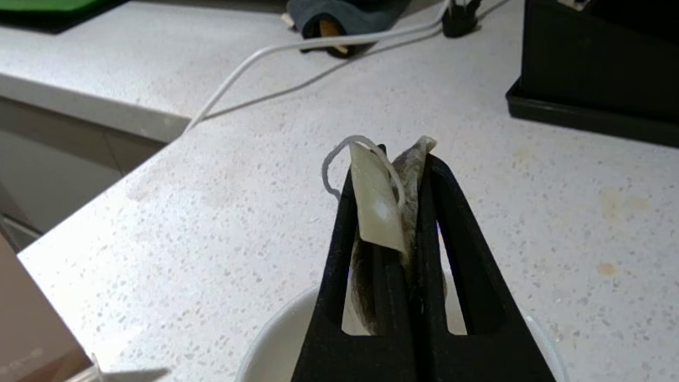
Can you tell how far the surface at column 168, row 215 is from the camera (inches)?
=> The depth is 14.4 inches.
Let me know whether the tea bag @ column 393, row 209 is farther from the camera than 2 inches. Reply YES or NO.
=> YES
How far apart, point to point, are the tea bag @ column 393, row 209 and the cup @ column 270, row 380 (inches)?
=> approx 3.2 inches
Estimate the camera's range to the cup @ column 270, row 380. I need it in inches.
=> Roughly 6.1 inches.
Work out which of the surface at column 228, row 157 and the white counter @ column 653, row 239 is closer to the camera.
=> Closer: the white counter @ column 653, row 239
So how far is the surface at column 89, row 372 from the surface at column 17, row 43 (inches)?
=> ~24.0 inches
